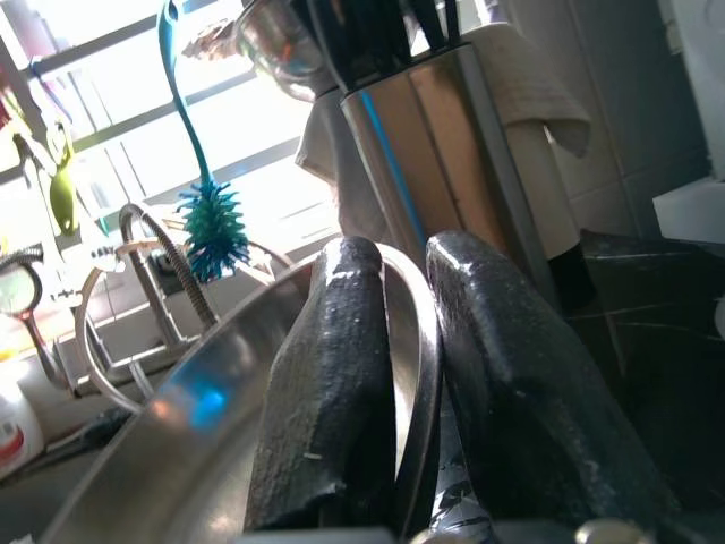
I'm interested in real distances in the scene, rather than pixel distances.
The distance from the point at <27, 414> to the point at <593, 44> is 82.4 centimetres.
Of the point at <27, 414> and the point at <487, 232>, the lower depth value goes to the point at <487, 232>.
Seen from the camera, the point at <489, 34> lies at a depth of 37.3 centimetres.
Of the point at <593, 44> and the point at <159, 342>, the one nearer the lens is the point at <593, 44>.
The distance between the lens and the point at <93, 384> is 55.2 centimetres.
The point at <93, 384> lies at a distance from the point at <487, 232> of about 50.9 centimetres.
The point at <2, 370> is at a depth of 58.3 centimetres.
